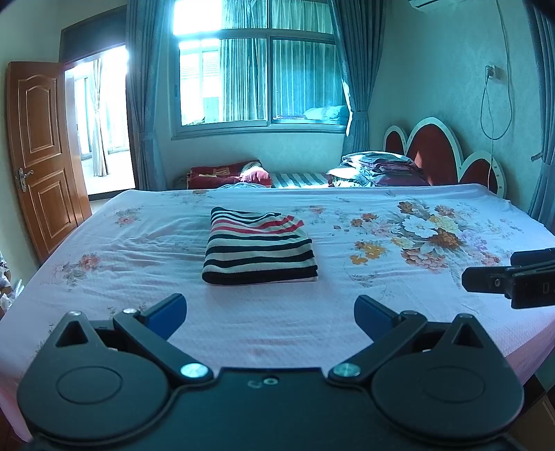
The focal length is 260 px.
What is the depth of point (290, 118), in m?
2.266
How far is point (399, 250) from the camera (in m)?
0.590
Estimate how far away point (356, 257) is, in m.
0.570
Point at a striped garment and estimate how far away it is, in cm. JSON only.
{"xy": [258, 250], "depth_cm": 51.8}
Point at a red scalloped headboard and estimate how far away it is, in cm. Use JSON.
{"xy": [447, 156], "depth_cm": 146.7}
